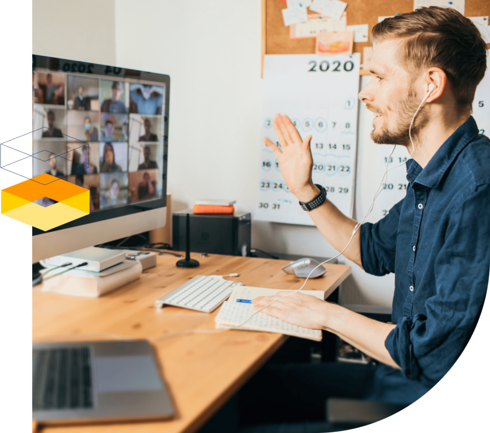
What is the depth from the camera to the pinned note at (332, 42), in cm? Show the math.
Opposite edges: (315, 43), (353, 43)
Real span parallel to the image plane ~ 12.2 cm
Apparent span = 353 - 315 = 38 px
Focal length ~ 420 px
Depth = focal length * real span / apparent span = 420 * 12.2 / 38 = 134.8 cm
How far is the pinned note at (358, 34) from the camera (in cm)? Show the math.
Opposite edges: (346, 30), (368, 30)
Real span parallel to the image plane ~ 6.9 cm
Apparent span = 368 - 346 = 22 px
Depth = focal length * real span / apparent span = 420 * 6.9 / 22 = 131.7 cm
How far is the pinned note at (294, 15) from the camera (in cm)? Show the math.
Opposite edges: (282, 17), (307, 12)
Real span parallel to the image plane ~ 8.3 cm
Apparent span = sqrt((307 - 282)**2 + (17 - 12)**2) = 25 px
Depth = focal length * real span / apparent span = 420 * 8.3 / 25 = 139.4 cm
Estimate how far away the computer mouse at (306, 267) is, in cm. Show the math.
Opposite edges: (283, 267), (326, 271)
Real span parallel to the image plane ~ 10.2 cm
Apparent span = sqrt((326 - 283)**2 + (271 - 267)**2) = 43 px
Depth = focal length * real span / apparent span = 420 * 10.2 / 43 = 99.6 cm
